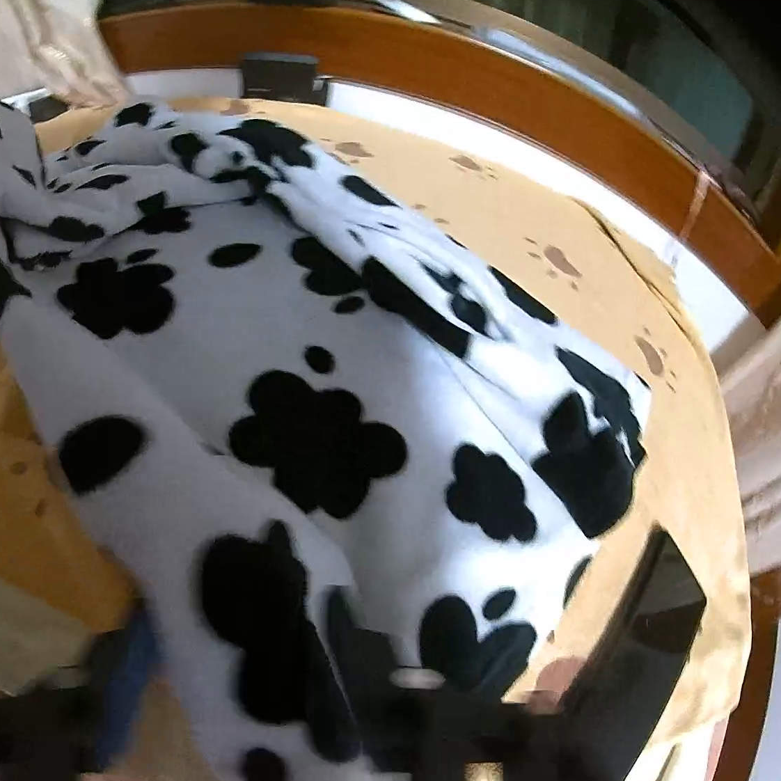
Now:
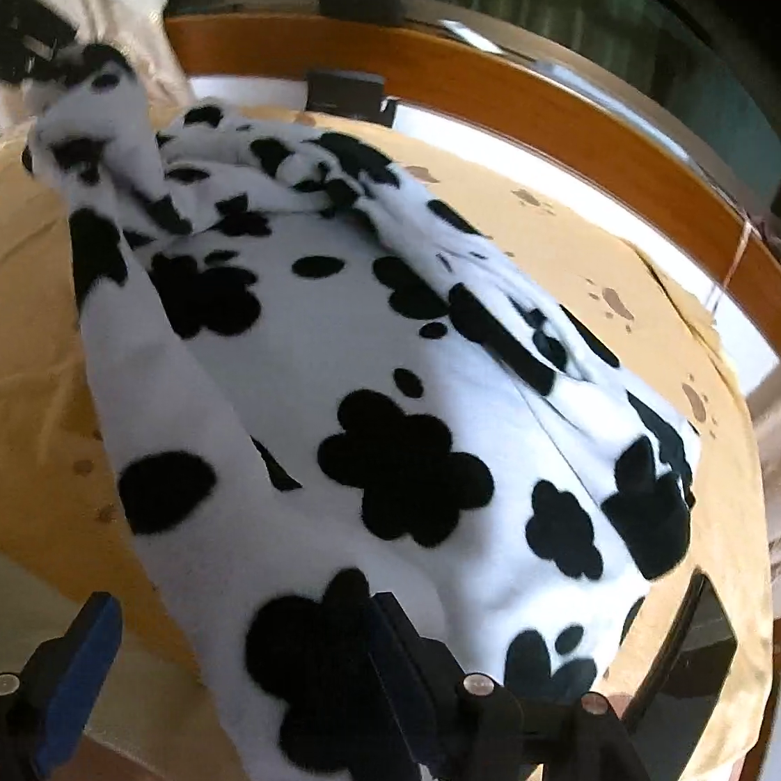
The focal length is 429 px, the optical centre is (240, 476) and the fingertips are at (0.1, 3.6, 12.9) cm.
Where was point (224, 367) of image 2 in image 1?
[142, 361]
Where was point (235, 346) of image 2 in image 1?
[151, 341]
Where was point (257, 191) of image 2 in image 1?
[175, 187]
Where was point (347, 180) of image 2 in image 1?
[261, 167]
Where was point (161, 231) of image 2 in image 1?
[75, 244]
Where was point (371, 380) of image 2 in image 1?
[281, 360]
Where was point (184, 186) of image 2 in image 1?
[103, 192]
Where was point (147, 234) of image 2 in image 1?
[61, 250]
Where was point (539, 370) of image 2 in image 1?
[455, 334]
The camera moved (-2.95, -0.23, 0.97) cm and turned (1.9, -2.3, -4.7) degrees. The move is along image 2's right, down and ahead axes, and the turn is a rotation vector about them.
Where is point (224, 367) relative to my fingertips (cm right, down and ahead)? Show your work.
In image 1: (142, 361)
Lens distortion: too large to triangulate
Depth ≈ 20.8 cm
Right of the camera = (x - centre x) × depth / focal length = (224 - 240) × 20.8 / 429 = -0.8 cm
Down from the camera = (y - centre y) × depth / focal length = (367 - 476) × 20.8 / 429 = -5.3 cm
From the fingertips = (right, down, depth) - fingertips = (-0.8, -5.3, 20.8) - (0.1, 3.6, 12.9) = (-0.9, -8.9, 7.9) cm
If I closed now, would that point be between the fingertips? no
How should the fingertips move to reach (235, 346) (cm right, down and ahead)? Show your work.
In image 1: (151, 341)
Lens distortion: small
Without the rotation = (151, 341) rotated by (-1.9, 2.3, 4.7) degrees = (180, 351)
Shift in x = 180 - 235 = -55 px
Pixels from centre = 180 - 240 = -60 px
Depth = (focal length × move right - pixels from centre × move ahead) / shift = (429 × (-2.95) - (-60) × 0.97) / (-55) = (-1265.55 - (-58.2)) / (-55) = -1207.35 / (-55) = 22.0 cm
Right of the camera ≈ -0.3 cm
Down from the camera ≈ -6.9 cm
From the fingertips = (right, down, depth) - fingertips = (-0.3, -6.9, 22.0) - (0.1, 3.6, 12.9) = (-0.4, -10.5, 9.1) cm
If I closed now, would that point be between the fingertips? no
